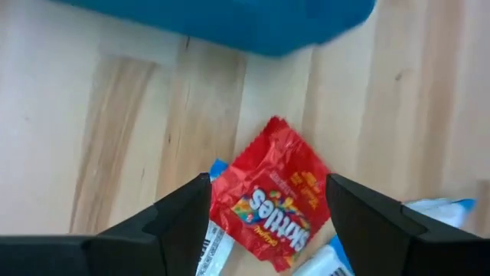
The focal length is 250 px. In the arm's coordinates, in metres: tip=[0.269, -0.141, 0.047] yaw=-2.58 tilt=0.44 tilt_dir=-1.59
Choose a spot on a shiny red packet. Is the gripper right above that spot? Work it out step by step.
Shiny red packet: at (272, 195)
Where the gripper would land: (250, 174)
Error right in the picture ≈ 0.014 m
Error up in the picture ≈ -0.013 m
Picture right, in the arm's axes = (cos(yaw), sin(yaw)) = (cos(-2.58), sin(-2.58)) = (-0.846, -0.533)
Picture up, in the arm's axes = (-sin(yaw), cos(yaw)) = (0.533, -0.846)
Move = error right × picture right + error up × picture up = 0.014 × (-0.846, -0.533) + (-0.013) × (0.533, -0.846) = (-0.019, 0.004) m
Target = tip + move = (0.269, -0.141) + (-0.019, 0.004) = (0.250, -0.137) m
Distance to move = √((-0.019)² + 0.004²) = 0.019 m
Lined up (within 0.02 m)? 0.019 < 0.02, so yes
